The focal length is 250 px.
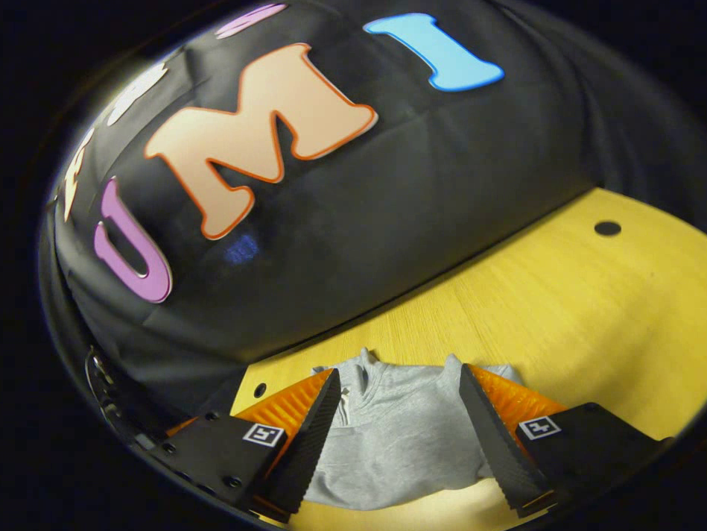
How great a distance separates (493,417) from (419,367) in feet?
0.82

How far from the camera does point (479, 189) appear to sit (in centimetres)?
34.0

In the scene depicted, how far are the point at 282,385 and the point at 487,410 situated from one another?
514 millimetres

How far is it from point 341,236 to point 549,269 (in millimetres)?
367

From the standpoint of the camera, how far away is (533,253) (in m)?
0.37

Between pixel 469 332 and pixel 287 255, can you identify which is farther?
pixel 287 255

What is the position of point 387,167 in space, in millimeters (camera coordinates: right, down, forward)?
(46, -171, 337)

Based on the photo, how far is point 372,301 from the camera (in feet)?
1.46

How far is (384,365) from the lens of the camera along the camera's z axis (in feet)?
1.11

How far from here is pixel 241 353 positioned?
19.96 inches

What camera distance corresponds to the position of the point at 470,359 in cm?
28.1

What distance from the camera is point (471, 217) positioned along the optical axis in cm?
36.0

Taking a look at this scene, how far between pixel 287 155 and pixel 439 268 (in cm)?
33.7

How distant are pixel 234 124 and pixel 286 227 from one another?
225 millimetres

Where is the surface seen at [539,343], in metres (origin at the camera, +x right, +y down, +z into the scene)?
(0.238, 0.117, 0.227)

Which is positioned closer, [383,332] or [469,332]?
[469,332]

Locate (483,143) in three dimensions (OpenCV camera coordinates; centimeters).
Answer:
(20.4, -23.6, 30.7)

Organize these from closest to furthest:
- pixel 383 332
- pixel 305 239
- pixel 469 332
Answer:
pixel 469 332, pixel 305 239, pixel 383 332

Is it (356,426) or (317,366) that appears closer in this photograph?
(356,426)

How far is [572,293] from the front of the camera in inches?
9.55

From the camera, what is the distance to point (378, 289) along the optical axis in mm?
425

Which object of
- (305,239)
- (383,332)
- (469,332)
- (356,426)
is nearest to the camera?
(356,426)

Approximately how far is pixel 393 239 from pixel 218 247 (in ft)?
1.00
